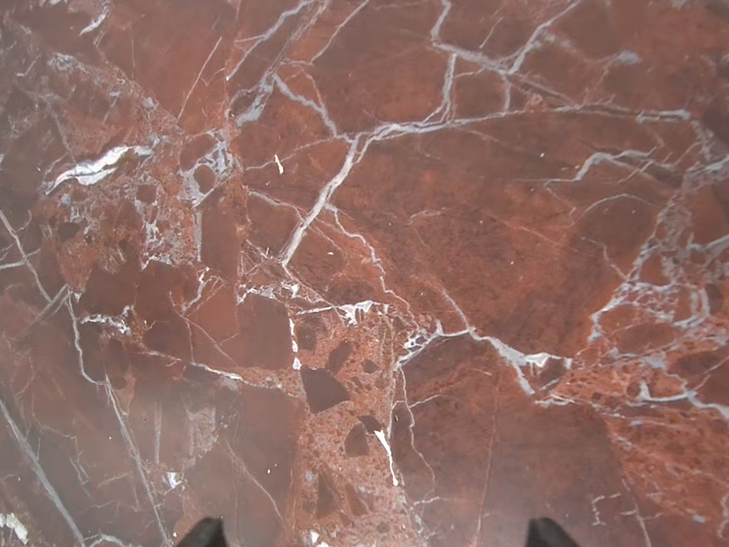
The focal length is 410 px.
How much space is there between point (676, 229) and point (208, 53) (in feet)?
0.945

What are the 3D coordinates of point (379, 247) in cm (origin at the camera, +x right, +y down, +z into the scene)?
(0.8, -1.2, 22.3)

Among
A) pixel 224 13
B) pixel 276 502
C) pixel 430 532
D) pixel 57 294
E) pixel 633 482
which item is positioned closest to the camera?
pixel 633 482

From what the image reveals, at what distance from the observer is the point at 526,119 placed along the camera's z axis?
0.652ft

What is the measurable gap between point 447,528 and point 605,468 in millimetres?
77

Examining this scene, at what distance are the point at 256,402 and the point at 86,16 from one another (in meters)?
0.326

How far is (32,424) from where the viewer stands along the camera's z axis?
1.099 feet

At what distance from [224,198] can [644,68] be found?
23.2 centimetres

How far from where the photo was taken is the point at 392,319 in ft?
0.709

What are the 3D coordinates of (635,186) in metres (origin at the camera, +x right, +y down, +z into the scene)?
(0.116, -0.034, 0.177)

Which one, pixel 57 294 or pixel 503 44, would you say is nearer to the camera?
pixel 503 44

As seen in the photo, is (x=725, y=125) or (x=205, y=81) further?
(x=205, y=81)

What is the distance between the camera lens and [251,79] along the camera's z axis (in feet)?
0.889

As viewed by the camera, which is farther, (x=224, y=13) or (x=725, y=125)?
(x=224, y=13)

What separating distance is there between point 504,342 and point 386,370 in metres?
0.061

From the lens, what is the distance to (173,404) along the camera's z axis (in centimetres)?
27.3

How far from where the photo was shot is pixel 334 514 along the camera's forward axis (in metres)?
0.219

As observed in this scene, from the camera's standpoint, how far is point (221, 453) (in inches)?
9.98

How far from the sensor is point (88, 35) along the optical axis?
0.346m

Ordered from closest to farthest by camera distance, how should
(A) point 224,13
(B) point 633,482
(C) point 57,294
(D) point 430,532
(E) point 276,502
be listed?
(B) point 633,482 → (D) point 430,532 → (E) point 276,502 → (A) point 224,13 → (C) point 57,294

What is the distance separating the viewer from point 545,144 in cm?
19.4

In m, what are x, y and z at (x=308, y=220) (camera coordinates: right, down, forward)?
(-0.033, -0.028, 0.244)

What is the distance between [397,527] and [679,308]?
0.160m
